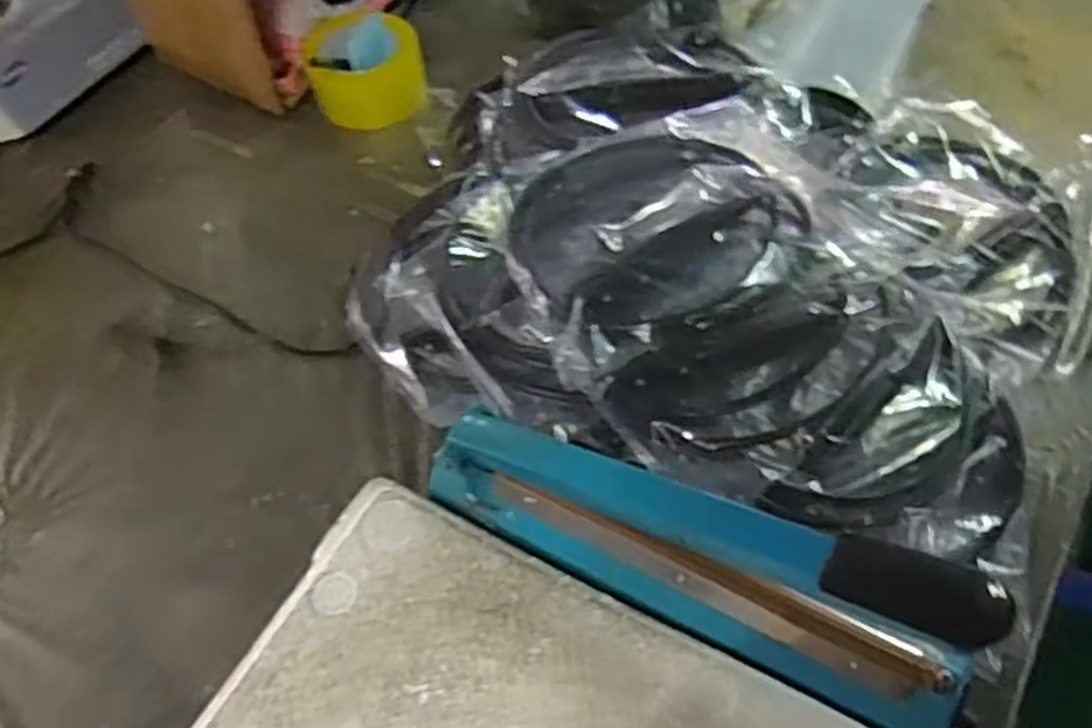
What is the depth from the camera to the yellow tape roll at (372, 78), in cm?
91.6
